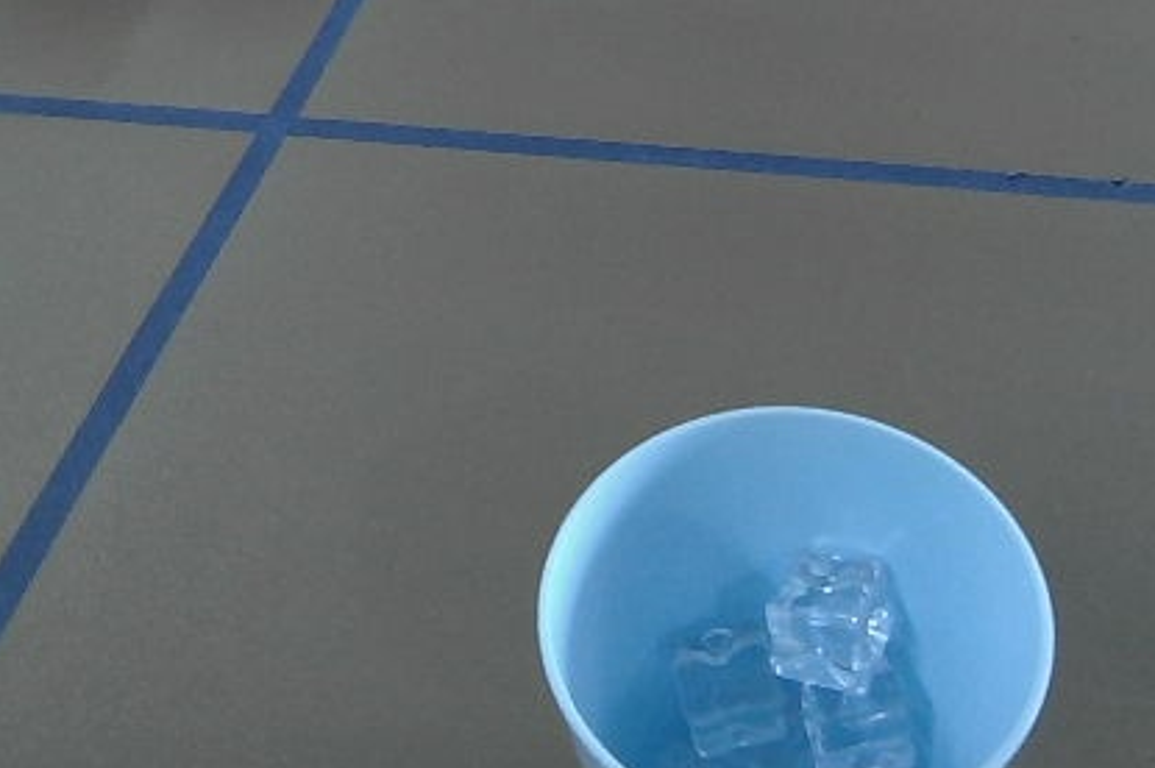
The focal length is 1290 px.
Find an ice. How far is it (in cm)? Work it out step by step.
Location: (827, 619)
Edges: (817, 684), (840, 556)
Size in the image = √((840 − 817)² + (684 − 556)²) = 130 px
Real size ≈ 2.3 cm
Depth = focal length × real size / size in the image = 1290 × 2.3 / 130 = 22.8 cm
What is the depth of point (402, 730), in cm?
27.6
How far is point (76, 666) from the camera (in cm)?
28.8
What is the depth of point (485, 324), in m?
0.359
